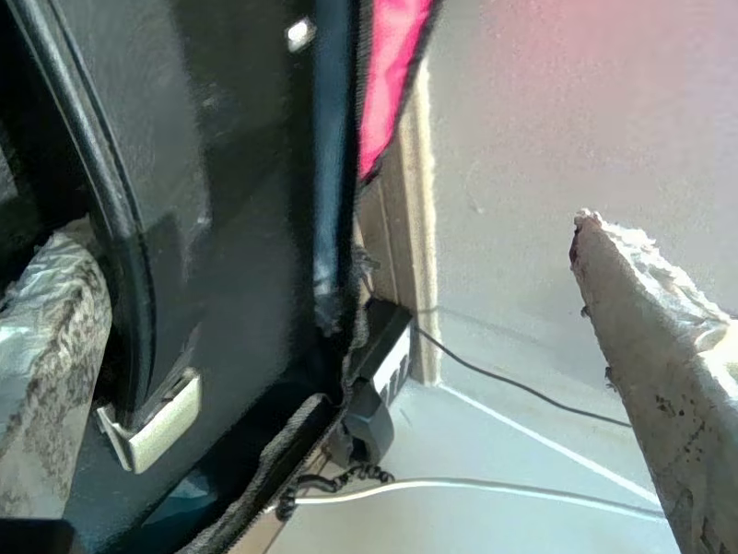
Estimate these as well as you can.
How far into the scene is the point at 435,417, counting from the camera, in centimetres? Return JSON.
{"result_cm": 85.2}
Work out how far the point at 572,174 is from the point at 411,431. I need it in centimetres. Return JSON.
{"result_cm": 50.8}
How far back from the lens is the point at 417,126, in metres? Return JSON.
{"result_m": 0.482}
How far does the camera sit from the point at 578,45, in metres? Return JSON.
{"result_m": 0.355}
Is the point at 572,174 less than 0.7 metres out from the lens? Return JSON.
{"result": true}
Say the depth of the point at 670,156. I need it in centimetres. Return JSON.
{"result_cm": 38.1}
